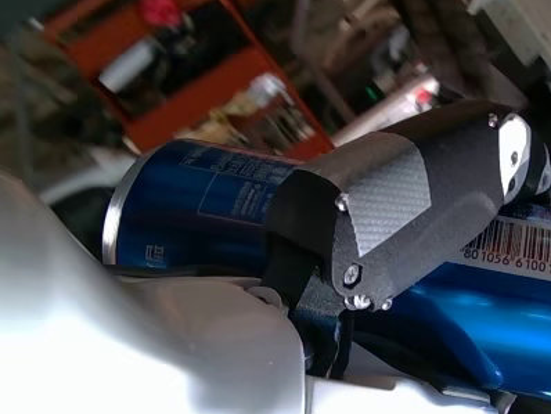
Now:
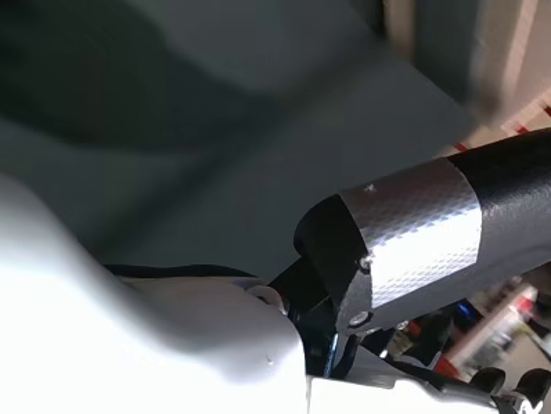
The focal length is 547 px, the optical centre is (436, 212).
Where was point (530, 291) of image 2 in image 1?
[431, 83]
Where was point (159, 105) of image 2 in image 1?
out of view
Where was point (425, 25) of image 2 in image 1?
out of view
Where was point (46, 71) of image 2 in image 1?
out of view
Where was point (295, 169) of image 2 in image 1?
out of view
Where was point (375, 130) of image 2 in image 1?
out of view
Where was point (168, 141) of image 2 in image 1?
out of view
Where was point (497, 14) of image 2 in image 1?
out of view
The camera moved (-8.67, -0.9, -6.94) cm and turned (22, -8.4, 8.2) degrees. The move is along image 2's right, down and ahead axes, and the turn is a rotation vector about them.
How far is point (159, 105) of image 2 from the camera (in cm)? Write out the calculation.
Match in image 1: out of view, so can't triangulate
Estimated depth ≈ 25.7 cm
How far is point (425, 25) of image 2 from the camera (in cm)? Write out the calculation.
Match in image 1: out of view, so can't triangulate
Estimated depth ≈ 30.3 cm
